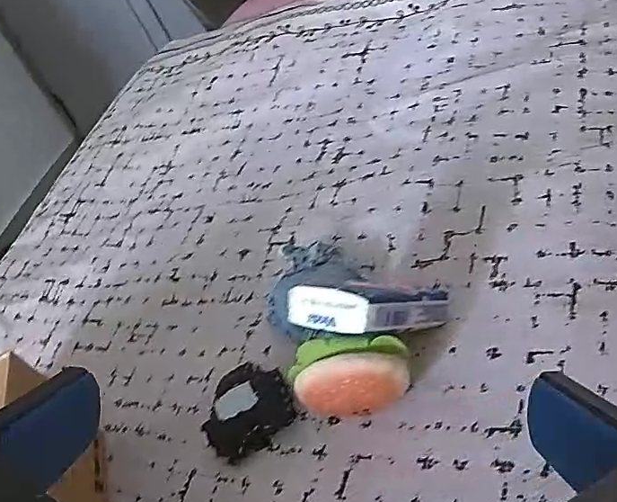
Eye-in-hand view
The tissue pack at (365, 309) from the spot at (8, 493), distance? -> 25.4 cm
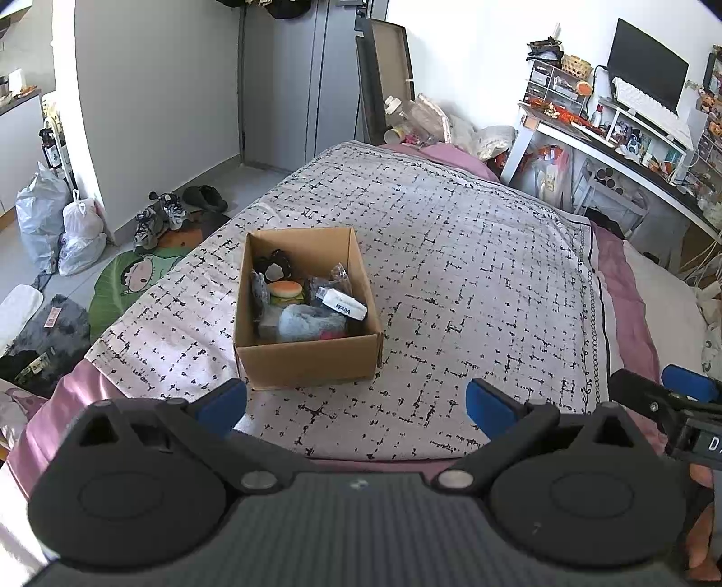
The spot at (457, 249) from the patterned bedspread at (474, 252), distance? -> 3.4 cm
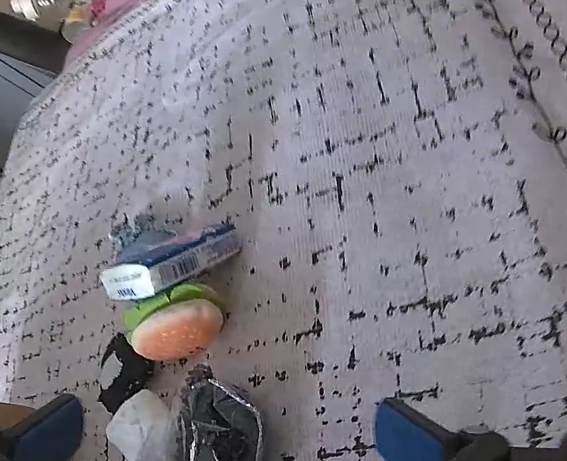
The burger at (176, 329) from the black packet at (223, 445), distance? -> 7.6 cm
